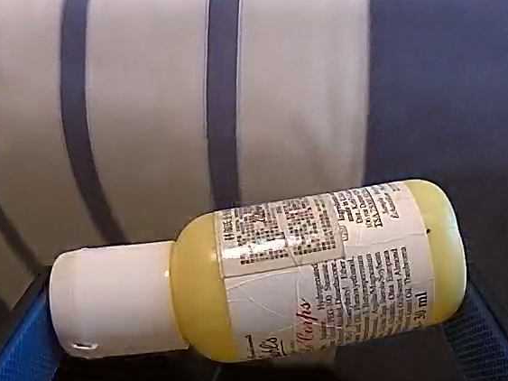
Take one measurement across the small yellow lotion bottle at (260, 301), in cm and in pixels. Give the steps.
Actual span ~ 2.9 cm
Edge pixels: (245, 206), (269, 356)
Span in pixels = sqrt((269 - 245)**2 + (356 - 206)**2) = 152 px
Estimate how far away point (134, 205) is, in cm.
20.5
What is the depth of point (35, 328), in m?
0.094
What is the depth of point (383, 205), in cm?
10.1
